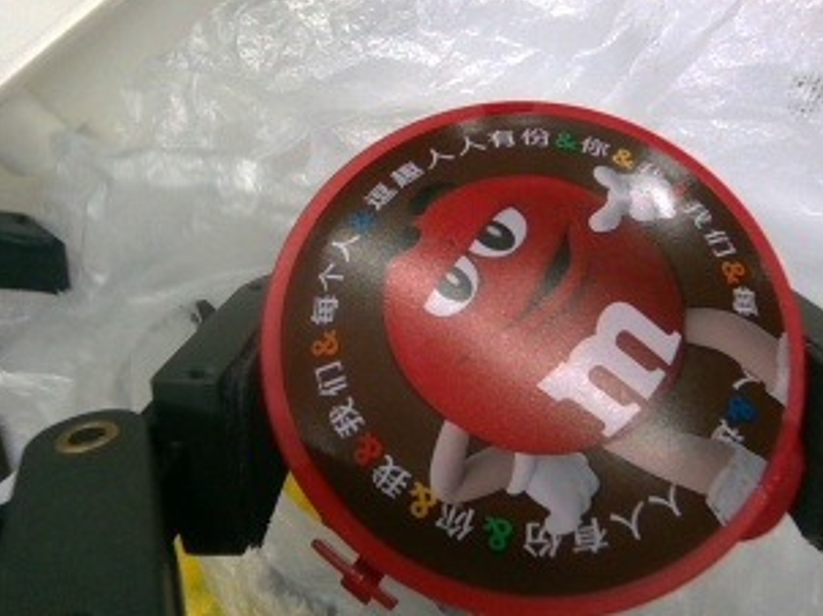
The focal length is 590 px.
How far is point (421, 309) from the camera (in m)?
0.076
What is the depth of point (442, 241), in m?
0.081
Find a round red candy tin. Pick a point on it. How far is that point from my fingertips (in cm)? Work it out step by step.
Where the fingertips would meet: pixel (522, 322), depth ≈ 11.2 cm
Round red candy tin: pixel (530, 344), depth ≈ 7.6 cm
Ahead = object depth - fingertip depth = 7.6 - 11.2 = -3.6 cm
Right of the fingertips ≈ -0.2 cm
Down from the fingertips ≈ 0.1 cm
Distance = √(ahead² + right² + down²) = √((-3.6)² + (-0.2)² + 0.1²) = 3.6 cm
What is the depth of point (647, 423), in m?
0.072
